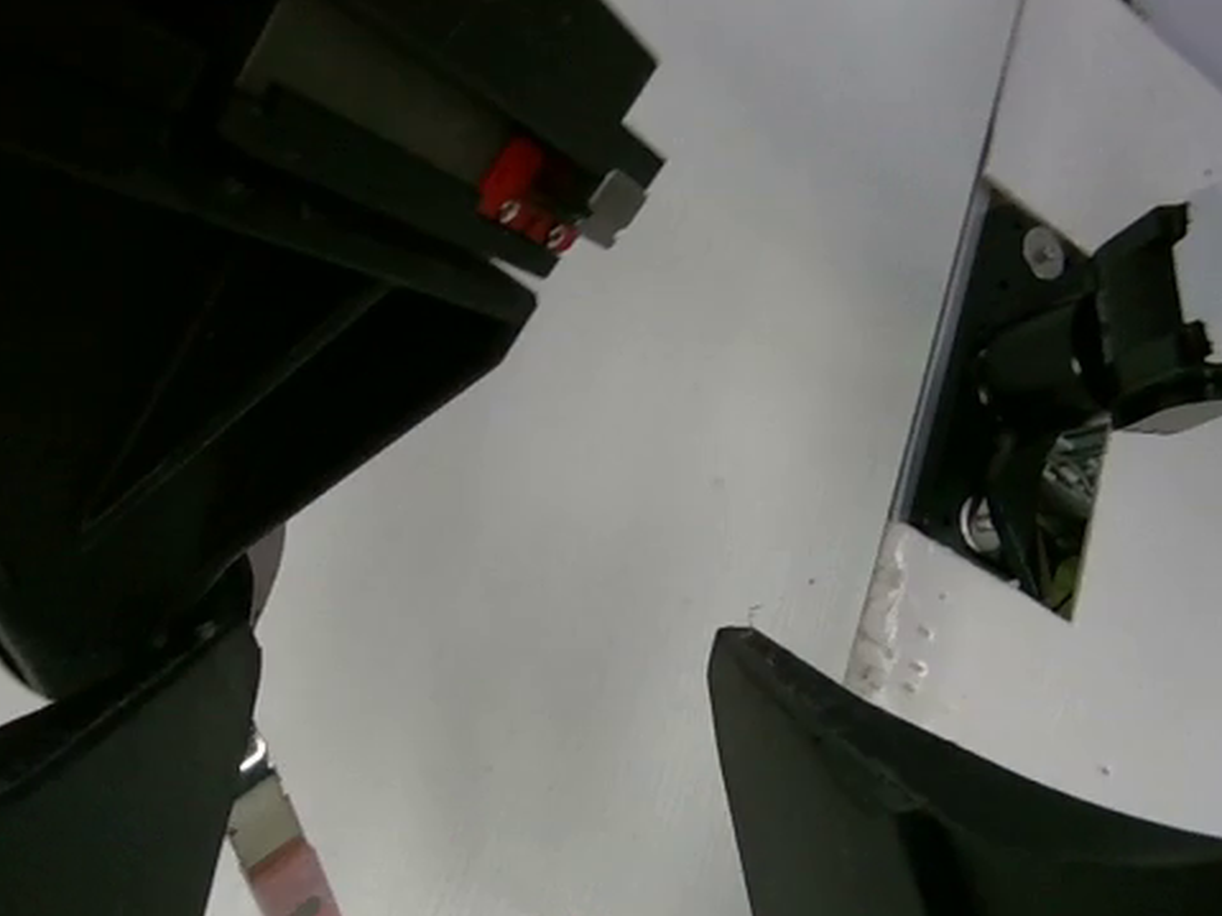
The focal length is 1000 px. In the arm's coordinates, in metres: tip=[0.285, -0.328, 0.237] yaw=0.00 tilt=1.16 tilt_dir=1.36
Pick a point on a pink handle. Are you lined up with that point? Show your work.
Pink handle: pixel (294, 899)
Where the gripper would land if it went straight down: (238, 707)
Gap right in the picture ≈ -0.018 m, after correcting for the viewing angle (in raw pixels, the point is right of the landing spot)
Gap up in the picture ≈ -0.041 m
Picture right, in the arm's axes = (cos(yaw), sin(yaw)) = (cos(0.00), sin(0.00)) = (1.000, 0.000)
Picture up, in the arm's axes = (-sin(yaw), cos(yaw)) = (0.000, 1.000)
Move = gap right * picture right + gap up * picture up = -0.018 * (1.000, 0.000) + (-0.041) * (0.000, 1.000) = (-0.018, -0.041) m
New position = tip + move = (0.285, -0.328) + (-0.018, -0.041) = (0.267, -0.369) m
Length of the move = sqrt((-0.018)^2 + (-0.041)^2) = 0.045 m
Lined up (within 0.02 m)? 0.045 >= 0.02, so no
